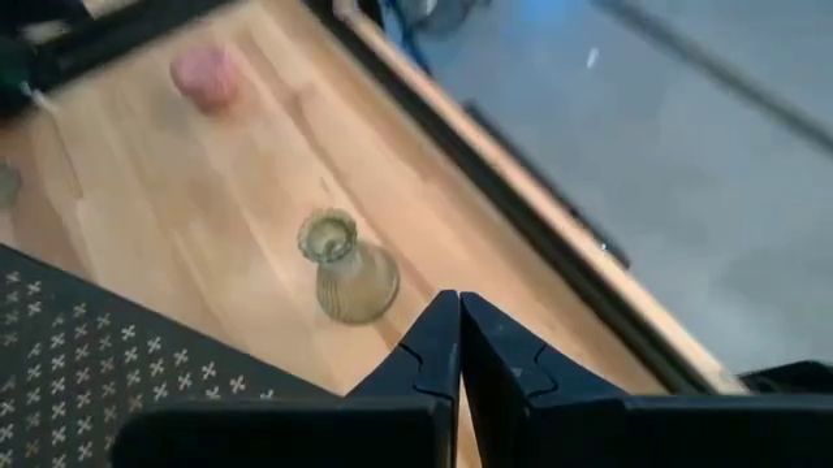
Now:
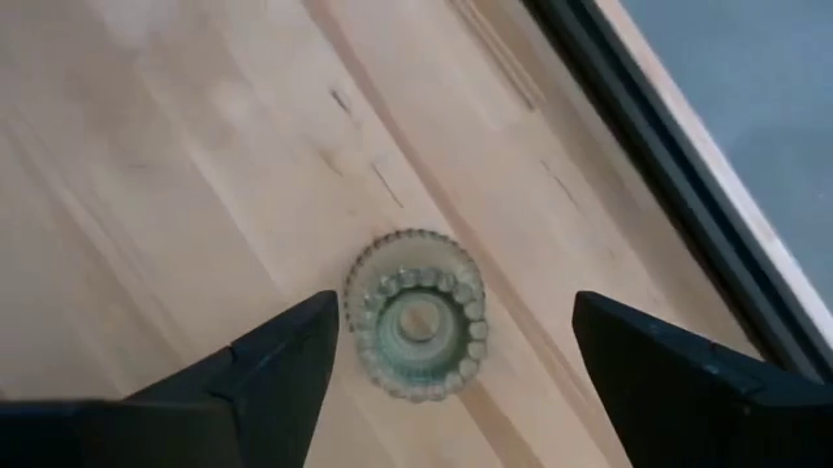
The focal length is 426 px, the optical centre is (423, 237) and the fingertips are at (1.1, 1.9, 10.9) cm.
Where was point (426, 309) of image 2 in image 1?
[334, 232]
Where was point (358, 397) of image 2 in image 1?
[311, 321]
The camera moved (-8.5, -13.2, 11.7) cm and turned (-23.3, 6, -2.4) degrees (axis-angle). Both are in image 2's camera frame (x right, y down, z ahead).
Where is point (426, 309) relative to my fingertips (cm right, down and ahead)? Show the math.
Same point in image 1: (334, 232)
Lens distortion: small
Corrected for the turn = (334, 232) rotated by (23.3, -6, 2.4) degrees = (279, 39)
Shift in y = 39 - 309 = -270 px
Pixels from centre = 39 - 237 = -198 px
Depth = (focal length · move down - pixels from centre · move ahead) / shift = (426 · (-13.2) - (-198) · 11.7) / (-270) = (-5623.2 - (-2316.6)) / (-270) = -3306.6 / (-270) = 12.2 cm
Right of the camera = (x - centre x) · depth / focal length = (426 - 423) · 12.2 / 426 = 0.1 cm
Down from the camera = (y - centre y) · depth / focal length = (309 - 237) · 12.2 / 426 = 2.1 cm
Offset = (right, down, depth) - fingertips = (0.1, 2.1, 12.2) - (1.1, 1.9, 10.9) = (-1.0, 0.2, 1.3) cm
If I closed now, would that point be between the fingertips? maybe
